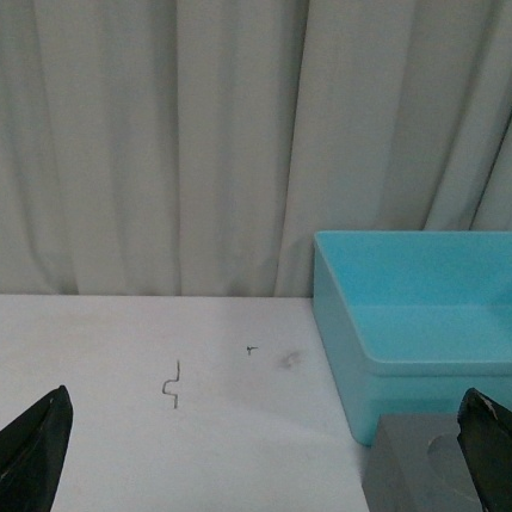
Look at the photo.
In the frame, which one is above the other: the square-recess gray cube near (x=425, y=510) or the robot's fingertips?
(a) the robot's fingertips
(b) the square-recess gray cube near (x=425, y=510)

a

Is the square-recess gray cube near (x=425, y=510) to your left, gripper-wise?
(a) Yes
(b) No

b

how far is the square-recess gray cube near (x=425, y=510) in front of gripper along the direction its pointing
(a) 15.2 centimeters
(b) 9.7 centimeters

b

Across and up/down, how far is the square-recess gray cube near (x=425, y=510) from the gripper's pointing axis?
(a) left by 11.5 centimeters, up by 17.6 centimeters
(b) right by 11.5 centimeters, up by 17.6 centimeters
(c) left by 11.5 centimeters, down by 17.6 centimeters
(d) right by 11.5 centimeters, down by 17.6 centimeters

d

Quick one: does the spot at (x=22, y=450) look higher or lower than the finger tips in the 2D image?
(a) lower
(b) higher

a

